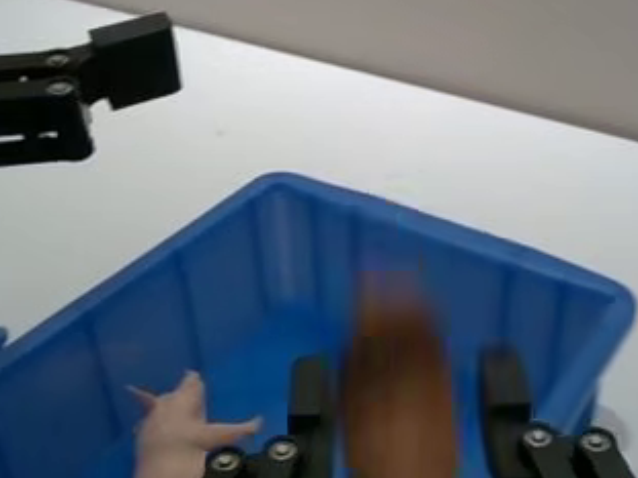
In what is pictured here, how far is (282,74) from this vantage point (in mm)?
634

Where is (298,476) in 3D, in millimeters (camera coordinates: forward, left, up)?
(139, 3, -39)

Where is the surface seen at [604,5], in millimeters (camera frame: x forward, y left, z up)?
(500, -185, 151)

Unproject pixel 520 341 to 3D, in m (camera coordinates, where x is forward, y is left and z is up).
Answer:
(0.332, -0.083, -0.042)

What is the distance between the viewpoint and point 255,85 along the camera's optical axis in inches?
24.46

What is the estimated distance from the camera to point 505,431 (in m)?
0.146

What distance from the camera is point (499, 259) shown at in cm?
31.6

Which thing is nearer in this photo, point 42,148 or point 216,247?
point 42,148

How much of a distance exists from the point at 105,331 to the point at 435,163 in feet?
0.876

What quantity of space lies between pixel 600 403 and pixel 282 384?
0.139m

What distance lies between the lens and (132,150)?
551mm

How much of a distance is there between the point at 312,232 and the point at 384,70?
0.954 ft

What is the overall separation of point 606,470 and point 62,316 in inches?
8.85

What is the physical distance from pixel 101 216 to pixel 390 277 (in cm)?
21.1

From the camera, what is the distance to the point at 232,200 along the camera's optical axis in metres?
0.362

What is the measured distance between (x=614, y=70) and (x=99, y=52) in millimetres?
422

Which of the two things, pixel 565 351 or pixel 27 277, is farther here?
pixel 27 277

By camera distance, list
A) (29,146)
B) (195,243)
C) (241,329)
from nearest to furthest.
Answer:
(29,146), (195,243), (241,329)

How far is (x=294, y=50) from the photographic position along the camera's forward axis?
67.5 centimetres

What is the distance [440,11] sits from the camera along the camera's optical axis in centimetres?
57.5

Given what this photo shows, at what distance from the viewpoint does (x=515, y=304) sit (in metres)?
0.323

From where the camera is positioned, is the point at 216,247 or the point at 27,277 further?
the point at 27,277

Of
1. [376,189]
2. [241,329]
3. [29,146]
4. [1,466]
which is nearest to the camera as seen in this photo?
[29,146]
